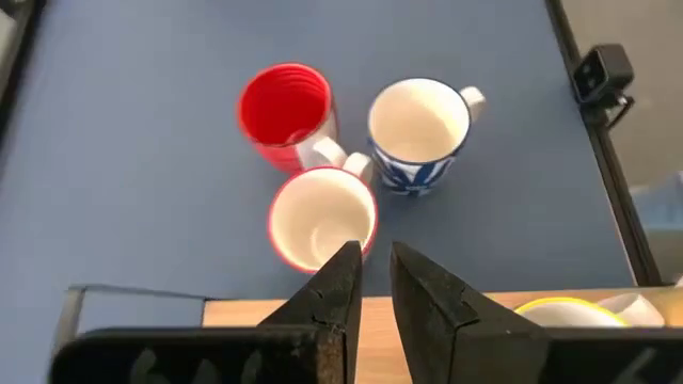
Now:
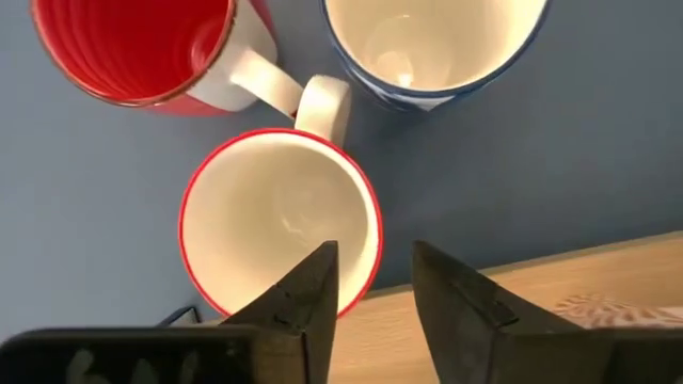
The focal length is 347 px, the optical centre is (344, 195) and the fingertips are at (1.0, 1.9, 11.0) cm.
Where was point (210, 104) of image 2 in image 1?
[297, 160]
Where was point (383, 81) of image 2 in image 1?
[390, 155]
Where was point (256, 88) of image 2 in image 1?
[326, 153]
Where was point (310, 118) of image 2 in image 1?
[349, 170]
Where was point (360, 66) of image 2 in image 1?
[380, 148]
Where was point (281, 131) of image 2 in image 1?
[335, 169]
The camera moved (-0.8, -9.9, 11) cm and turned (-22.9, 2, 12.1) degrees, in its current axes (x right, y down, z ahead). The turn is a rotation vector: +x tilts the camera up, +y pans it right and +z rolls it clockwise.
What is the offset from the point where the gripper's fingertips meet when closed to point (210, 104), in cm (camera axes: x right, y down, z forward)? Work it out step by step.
Same point in image 1: (297, 160)
Lens distortion: small
Without the rotation = (297, 160) rotated by (22.9, -2, -12.1) degrees = (255, 20)
Shift in y = 20 − 104 = -84 px
Pixels from centre = 20 − 195 = -175 px
Depth = (focal length × move down − pixels from centre × move ahead) ÷ shift = (347 × (-9.9) − (-175) × 11) ÷ (-84) = (-3435.3 − (-1925)) ÷ (-84) = -1510.3 ÷ (-84) = 18.0 cm
Right of the camera = (x − centre x) × depth ÷ focal length = (210 − 344) × 18.0 ÷ 347 = -7.0 cm
Down from the camera = (y − centre y) × depth ÷ focal length = (104 − 195) × 18.0 ÷ 347 = -4.7 cm
From the fingertips = (right, down, depth) − fingertips = (-7.0, -4.7, 18.0) − (1.0, 1.9, 11.0) = (-8.0, -6.6, 7.0) cm
Between the fingers? no
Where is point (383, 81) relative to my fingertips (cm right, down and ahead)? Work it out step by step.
Same point in image 1: (390, 155)
Lens distortion: small
Without the rotation = (390, 155) rotated by (22.9, -2, -12.1) degrees = (357, -9)
Shift in y = -9 − 81 = -90 px
Pixels from centre = -9 − 195 = -204 px
Depth = (focal length × move down − pixels from centre × move ahead) ÷ shift = (347 × (-9.9) − (-204) × 11) ÷ (-90) = (-3435.3 − (-2244)) ÷ (-90) = -1191.3 ÷ (-90) = 13.2 cm
Right of the camera = (x − centre x) × depth ÷ focal length = (383 − 344) × 13.2 ÷ 347 = 1.5 cm
Down from the camera = (y − centre y) × depth ÷ focal length = (81 − 195) × 13.2 ÷ 347 = -4.3 cm
From the fingertips = (right, down, depth) − fingertips = (1.5, -4.3, 13.2) − (1.0, 1.9, 11.0) = (0.5, -6.2, 2.2) cm
Between the fingers? no
